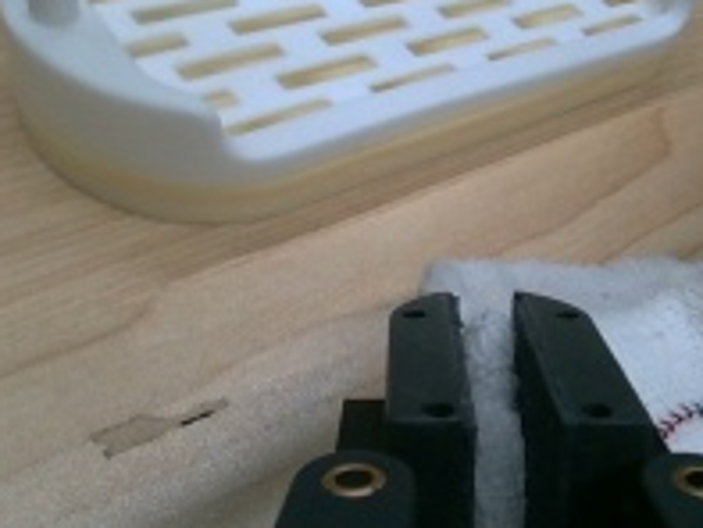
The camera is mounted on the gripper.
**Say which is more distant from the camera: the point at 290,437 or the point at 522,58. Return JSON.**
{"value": "point at 522,58"}

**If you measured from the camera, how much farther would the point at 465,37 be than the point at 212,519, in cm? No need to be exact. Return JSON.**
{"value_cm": 7}

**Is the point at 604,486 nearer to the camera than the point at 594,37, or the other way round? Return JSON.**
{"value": "point at 604,486"}

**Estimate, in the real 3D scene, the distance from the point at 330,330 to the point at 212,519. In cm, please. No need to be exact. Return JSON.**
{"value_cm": 4}

